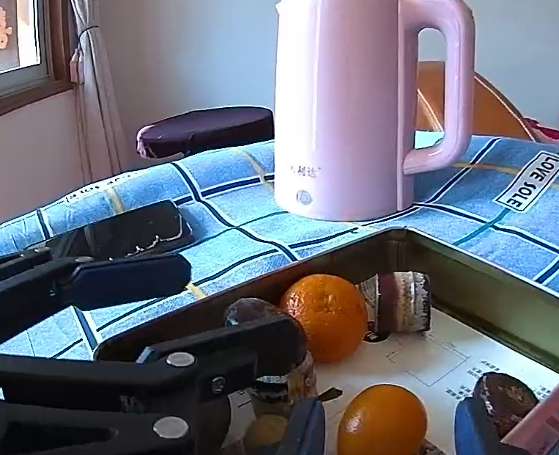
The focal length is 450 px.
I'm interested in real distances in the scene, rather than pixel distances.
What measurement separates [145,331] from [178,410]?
0.118 metres

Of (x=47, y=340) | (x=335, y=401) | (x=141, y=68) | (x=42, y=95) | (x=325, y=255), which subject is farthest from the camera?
(x=141, y=68)

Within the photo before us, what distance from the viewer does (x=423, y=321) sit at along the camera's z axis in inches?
9.02

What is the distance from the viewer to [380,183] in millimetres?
395

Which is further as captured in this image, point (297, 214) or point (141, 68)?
point (141, 68)

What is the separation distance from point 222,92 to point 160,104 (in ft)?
1.107

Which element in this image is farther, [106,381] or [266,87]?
[266,87]

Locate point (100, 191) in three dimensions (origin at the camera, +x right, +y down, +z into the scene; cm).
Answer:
(-19.1, -4.3, 45.2)

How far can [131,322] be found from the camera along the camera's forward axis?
27.8cm

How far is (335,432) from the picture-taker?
186 mm

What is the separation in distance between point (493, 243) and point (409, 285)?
0.141 meters

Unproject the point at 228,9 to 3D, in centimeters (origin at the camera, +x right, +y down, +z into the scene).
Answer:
(-30.9, -109.7, 208.7)

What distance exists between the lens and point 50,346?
0.269 meters

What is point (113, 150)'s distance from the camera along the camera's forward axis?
2018 mm

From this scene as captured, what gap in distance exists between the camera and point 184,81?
7.341 feet

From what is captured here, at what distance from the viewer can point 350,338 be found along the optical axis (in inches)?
8.63

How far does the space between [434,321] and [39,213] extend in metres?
0.398

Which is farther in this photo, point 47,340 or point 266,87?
point 266,87

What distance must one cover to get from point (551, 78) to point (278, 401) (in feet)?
8.384

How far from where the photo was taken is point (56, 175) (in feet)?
6.073

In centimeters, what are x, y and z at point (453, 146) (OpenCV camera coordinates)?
(14.4, -7.2, 36.0)

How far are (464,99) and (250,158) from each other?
0.251 meters

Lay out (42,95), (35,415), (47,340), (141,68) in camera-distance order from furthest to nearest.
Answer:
(141,68) → (42,95) → (47,340) → (35,415)
